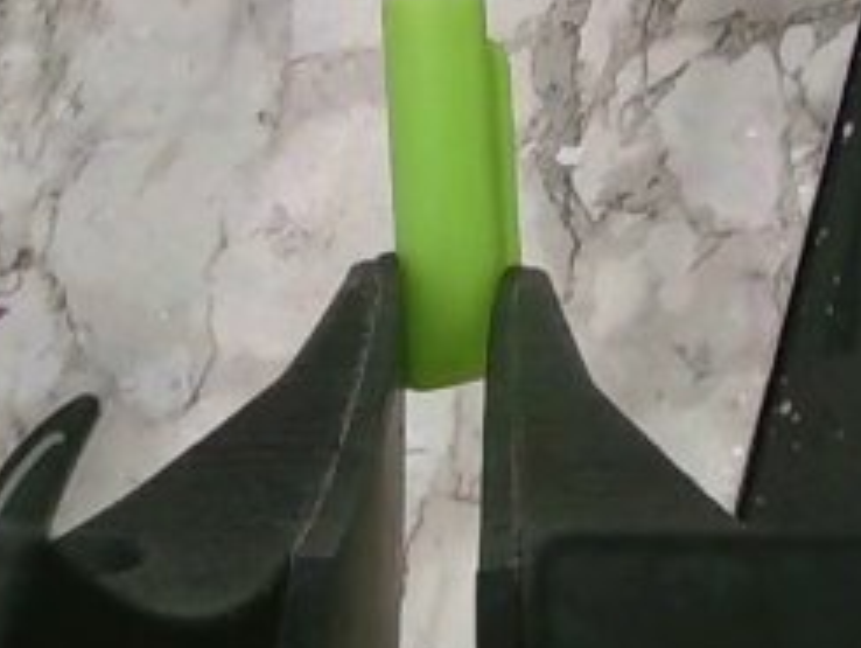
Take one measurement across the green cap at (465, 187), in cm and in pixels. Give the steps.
Real size ≈ 1.3 cm
Edge pixels: (392, 192), (511, 185)
Size in the image = √((511 - 392)² + (192 - 185)²) = 119 px
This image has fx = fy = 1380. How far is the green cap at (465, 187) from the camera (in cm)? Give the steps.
Depth = focal length · real size / size in the image = 1380 · 1.3 / 119 = 15.1 cm
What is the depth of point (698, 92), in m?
0.415
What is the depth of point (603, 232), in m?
0.395
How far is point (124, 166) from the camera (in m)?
0.392
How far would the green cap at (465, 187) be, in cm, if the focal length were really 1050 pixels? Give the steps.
Depth = focal length · real size / size in the image = 1050 · 1.3 / 119 = 11.5 cm
